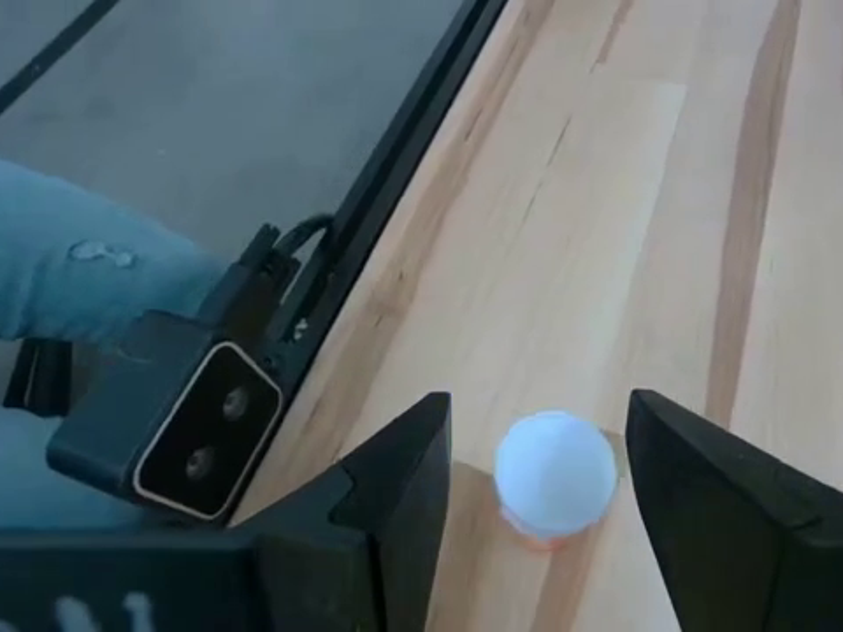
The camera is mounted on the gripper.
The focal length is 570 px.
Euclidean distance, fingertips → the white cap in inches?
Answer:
~0.8 inches
